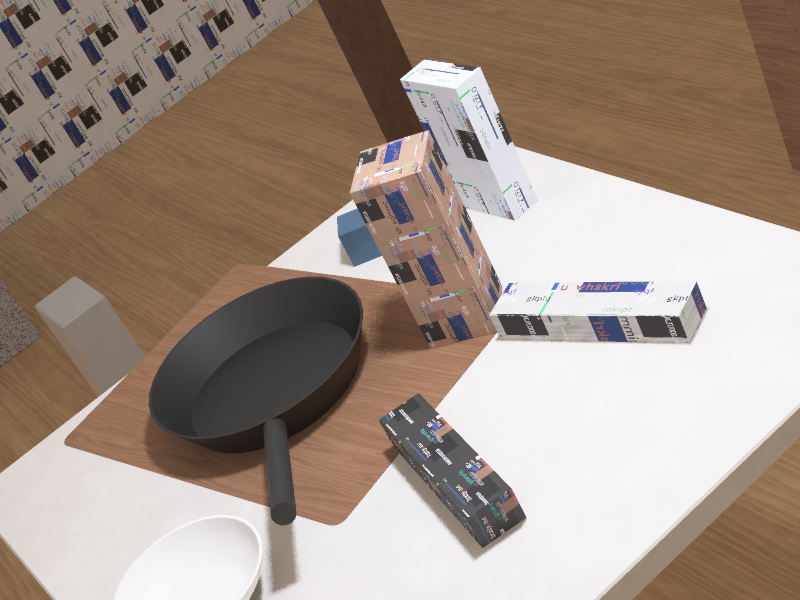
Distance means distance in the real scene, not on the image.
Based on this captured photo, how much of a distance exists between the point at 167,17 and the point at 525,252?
3172 mm

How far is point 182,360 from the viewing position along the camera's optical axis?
1.531 m

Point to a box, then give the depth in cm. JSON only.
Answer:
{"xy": [600, 311], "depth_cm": 130.1}

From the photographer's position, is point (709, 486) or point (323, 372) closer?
point (709, 486)

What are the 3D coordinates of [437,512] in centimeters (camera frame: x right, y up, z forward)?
(3.2, -18.1, 123.1)

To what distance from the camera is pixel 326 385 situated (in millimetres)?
1376

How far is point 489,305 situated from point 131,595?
1.400 ft

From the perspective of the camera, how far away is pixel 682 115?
10.619 ft

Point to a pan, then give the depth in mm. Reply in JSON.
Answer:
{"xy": [262, 374], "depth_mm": 1501}

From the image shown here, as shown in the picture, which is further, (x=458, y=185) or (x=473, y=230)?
(x=458, y=185)

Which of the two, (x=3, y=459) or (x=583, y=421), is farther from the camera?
(x=3, y=459)

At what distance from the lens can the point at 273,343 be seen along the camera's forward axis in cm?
153.9

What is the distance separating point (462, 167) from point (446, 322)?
0.223m

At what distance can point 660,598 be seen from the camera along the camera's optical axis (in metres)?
2.184

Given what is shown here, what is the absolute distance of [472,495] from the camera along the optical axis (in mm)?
1174

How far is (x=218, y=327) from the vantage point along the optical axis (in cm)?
155.5

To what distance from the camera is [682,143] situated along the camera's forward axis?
3.147 m

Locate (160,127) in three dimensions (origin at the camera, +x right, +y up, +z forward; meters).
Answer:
(-0.730, 0.526, 4.418)

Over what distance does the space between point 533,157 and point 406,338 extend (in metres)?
0.303
